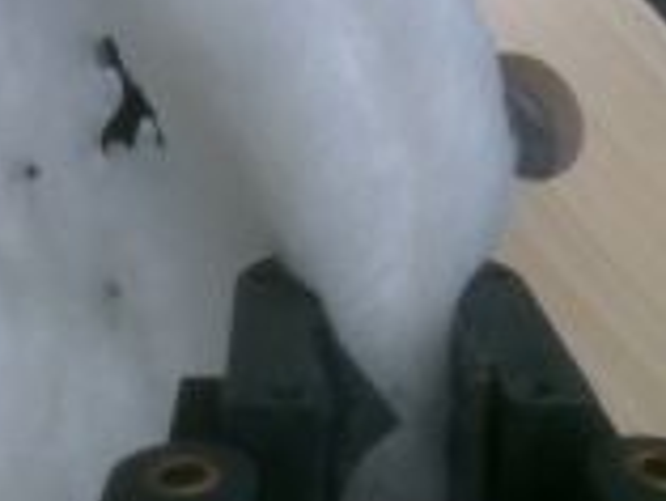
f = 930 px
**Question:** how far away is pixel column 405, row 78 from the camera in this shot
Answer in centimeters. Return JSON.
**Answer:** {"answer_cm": 9.2}

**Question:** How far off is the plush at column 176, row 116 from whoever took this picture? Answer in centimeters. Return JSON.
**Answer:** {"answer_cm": 10.0}

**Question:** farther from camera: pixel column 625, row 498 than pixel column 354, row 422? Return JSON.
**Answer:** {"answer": false}

